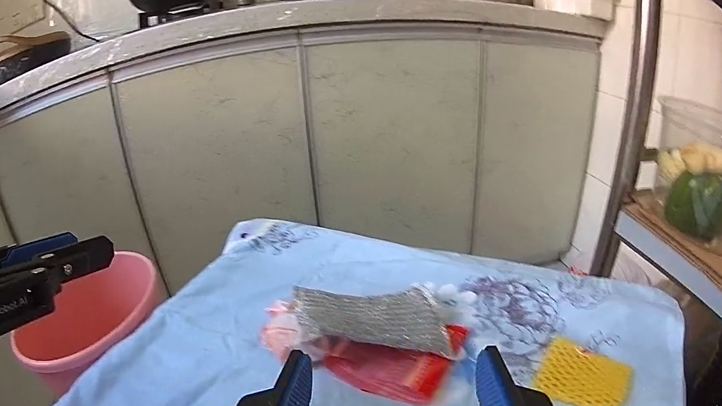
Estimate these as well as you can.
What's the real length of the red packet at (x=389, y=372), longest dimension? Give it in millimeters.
Somewhere around 95 mm.
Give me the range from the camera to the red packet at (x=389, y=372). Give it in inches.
Around 12.1 in.
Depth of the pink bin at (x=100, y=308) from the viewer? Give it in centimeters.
Roughly 47.1 cm from the viewpoint.
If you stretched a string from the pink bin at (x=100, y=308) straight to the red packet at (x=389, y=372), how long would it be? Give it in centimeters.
Close to 45.8 cm.
